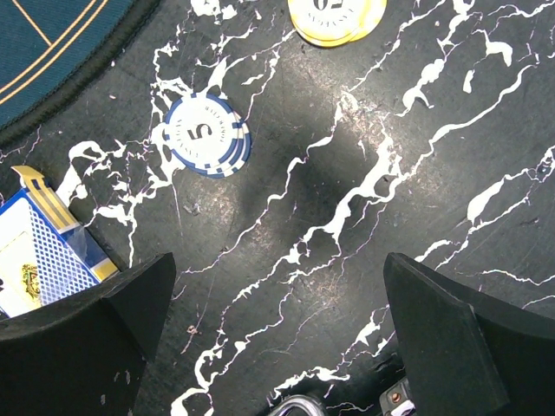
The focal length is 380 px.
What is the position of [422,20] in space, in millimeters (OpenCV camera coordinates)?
(74, -95, 189)

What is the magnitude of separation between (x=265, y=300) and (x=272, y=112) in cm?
11.1

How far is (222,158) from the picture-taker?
8.03 inches

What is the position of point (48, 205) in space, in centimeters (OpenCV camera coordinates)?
(-13.1, -0.1, 21.6)

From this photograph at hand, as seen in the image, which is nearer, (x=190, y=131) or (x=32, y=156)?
(x=190, y=131)

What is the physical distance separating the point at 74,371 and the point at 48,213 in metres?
0.162

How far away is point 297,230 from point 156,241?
85 mm

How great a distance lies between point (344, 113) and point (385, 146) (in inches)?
1.11

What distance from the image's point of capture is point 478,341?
0.077 metres

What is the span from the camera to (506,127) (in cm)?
19.5

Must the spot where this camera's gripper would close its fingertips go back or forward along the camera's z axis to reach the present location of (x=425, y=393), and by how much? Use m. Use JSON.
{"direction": "back", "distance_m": 0.043}

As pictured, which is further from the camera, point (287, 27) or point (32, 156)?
point (32, 156)

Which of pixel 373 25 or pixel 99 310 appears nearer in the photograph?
pixel 99 310

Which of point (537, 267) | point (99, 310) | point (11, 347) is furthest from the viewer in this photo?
point (537, 267)

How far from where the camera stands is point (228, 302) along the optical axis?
0.761 ft

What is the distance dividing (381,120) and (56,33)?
18.1 centimetres

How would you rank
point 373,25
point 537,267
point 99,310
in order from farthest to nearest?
point 537,267 → point 373,25 → point 99,310

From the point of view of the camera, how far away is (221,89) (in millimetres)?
206

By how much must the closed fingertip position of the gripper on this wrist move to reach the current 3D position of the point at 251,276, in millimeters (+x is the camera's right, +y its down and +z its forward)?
(-16, 21, 78)

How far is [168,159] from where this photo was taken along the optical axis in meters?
0.217

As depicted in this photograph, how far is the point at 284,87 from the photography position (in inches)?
7.96

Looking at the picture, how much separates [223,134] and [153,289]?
0.328 ft

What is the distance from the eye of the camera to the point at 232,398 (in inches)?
9.71

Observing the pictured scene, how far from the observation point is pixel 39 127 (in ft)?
0.722

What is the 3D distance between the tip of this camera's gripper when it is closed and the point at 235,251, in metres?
0.080

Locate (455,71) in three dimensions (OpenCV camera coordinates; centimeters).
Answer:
(9.2, -7.1, 19.2)

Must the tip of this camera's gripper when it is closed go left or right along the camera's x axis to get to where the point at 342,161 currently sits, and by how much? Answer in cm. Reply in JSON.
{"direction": "right", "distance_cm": 3.6}
